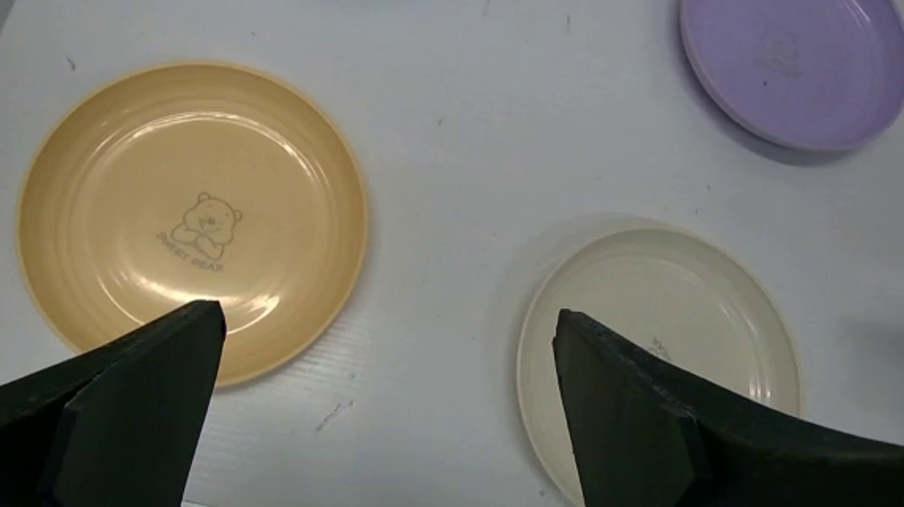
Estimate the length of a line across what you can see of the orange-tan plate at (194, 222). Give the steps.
Physical size ≈ 19.5 cm
Edges: (28, 175), (360, 259)
Size in the image = √((360 − 28)² + (259 − 175)²) = 342 px
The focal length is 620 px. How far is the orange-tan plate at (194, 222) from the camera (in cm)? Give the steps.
Depth = focal length × physical size ÷ size in the image = 620 × 19.5 ÷ 342 = 35.4 cm
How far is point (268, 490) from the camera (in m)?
0.357
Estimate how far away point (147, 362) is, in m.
0.109
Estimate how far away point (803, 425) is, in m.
0.081
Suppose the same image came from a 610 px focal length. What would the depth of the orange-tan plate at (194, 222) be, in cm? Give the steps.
Depth = focal length × physical size ÷ size in the image = 610 × 19.5 ÷ 342 = 34.8 cm
